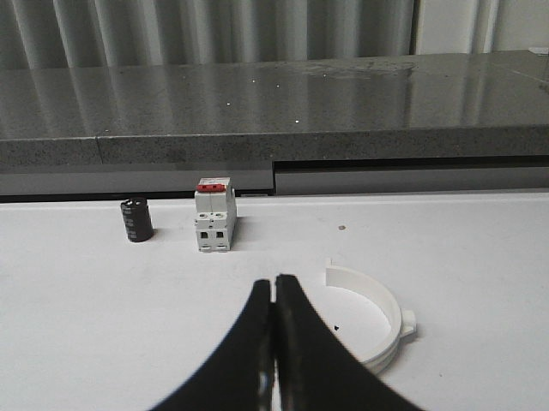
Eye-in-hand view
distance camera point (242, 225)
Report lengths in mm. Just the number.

527

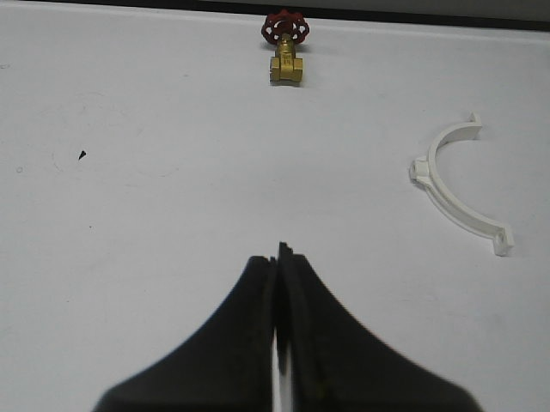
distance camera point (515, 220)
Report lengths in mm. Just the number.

380

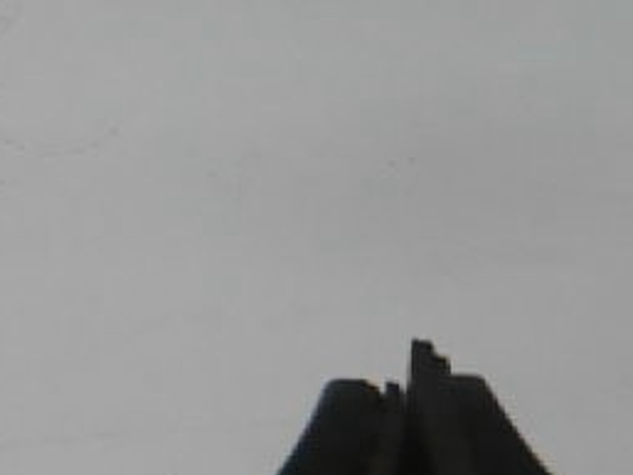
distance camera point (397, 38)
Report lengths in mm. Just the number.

411

